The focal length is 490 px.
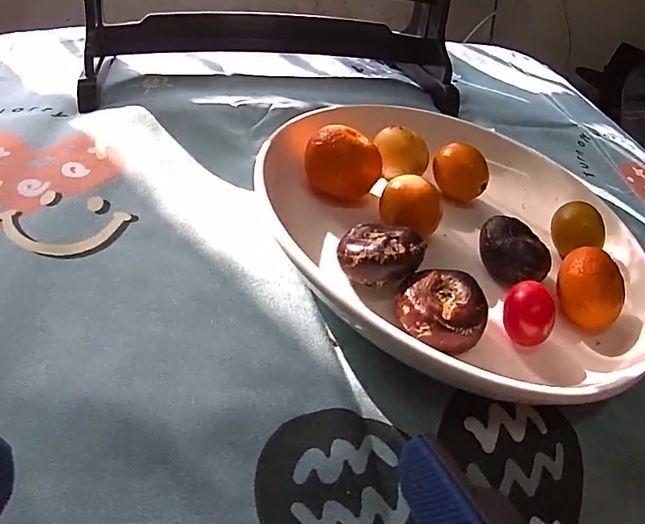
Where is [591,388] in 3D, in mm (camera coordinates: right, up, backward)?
(114, -48, -177)

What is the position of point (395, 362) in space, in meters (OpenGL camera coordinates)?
(0.033, -0.043, -0.215)

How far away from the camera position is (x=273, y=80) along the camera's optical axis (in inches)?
17.54

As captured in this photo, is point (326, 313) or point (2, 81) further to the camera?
point (2, 81)

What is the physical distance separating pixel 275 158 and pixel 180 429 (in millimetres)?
162

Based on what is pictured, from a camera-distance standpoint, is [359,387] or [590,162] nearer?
[359,387]

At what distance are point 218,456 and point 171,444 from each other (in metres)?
0.018

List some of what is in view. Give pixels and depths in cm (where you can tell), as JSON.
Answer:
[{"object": "red tomato", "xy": [528, 312], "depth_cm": 21.8}, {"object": "white plate", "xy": [638, 343]}]

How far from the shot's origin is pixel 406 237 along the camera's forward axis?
22.8 centimetres

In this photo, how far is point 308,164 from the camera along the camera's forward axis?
0.917 feet

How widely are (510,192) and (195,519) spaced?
0.310m

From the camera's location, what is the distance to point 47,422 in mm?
157

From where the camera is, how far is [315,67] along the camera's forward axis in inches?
19.96

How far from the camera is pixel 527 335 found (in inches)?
8.60

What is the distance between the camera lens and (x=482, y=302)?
213mm

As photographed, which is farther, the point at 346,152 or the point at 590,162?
the point at 590,162

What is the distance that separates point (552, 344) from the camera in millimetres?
236

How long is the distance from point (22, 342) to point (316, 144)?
0.185 metres
